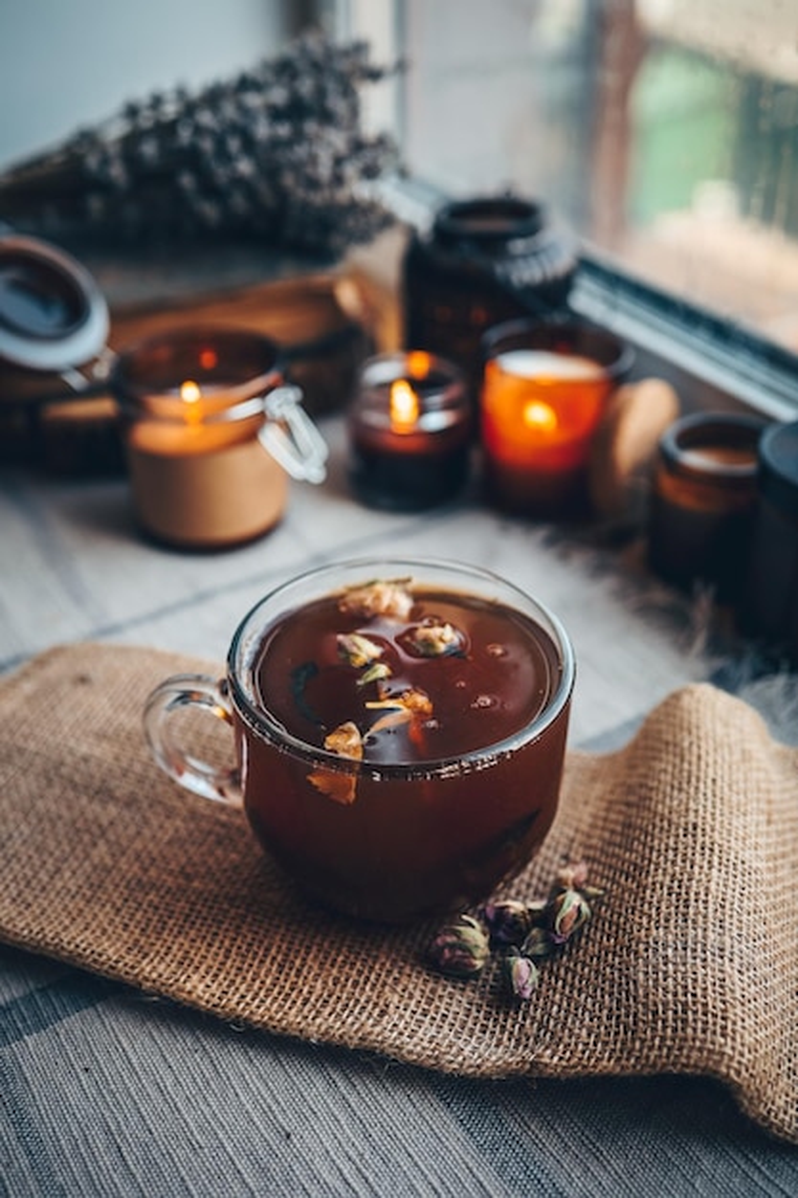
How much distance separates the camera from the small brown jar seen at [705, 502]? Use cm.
83.6 cm
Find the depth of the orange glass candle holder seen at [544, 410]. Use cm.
89.9 cm
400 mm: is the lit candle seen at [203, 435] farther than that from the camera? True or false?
true
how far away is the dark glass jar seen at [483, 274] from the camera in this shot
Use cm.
95.2 cm
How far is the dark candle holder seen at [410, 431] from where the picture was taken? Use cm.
91.0 cm
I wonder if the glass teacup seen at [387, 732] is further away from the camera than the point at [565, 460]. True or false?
false
